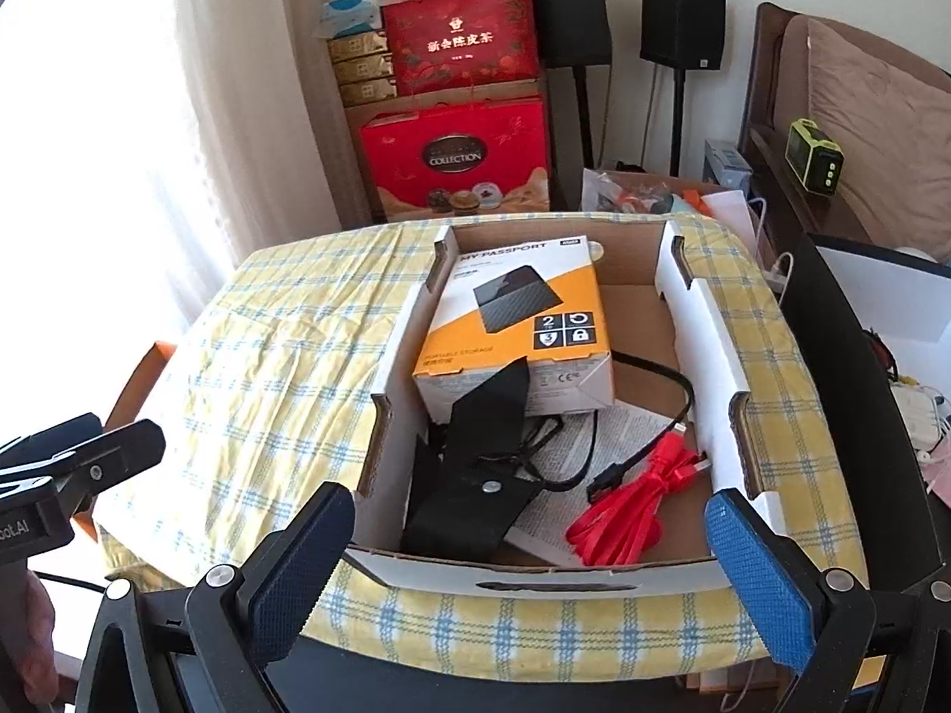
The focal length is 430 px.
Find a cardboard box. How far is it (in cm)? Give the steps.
Position in the image: (515, 301)
Opposite edges: (424, 343), (604, 320)
Size in pixels = √((604 − 424)² + (343 − 320)²) = 181 px
Physical size ≈ 9.9 cm
Depth = focal length × physical size / size in pixels = 430 × 9.9 / 181 = 23.5 cm
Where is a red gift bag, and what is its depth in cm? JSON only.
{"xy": [469, 36], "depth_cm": 58.5}
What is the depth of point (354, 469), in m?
0.24
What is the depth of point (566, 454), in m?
0.22
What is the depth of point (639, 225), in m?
0.30
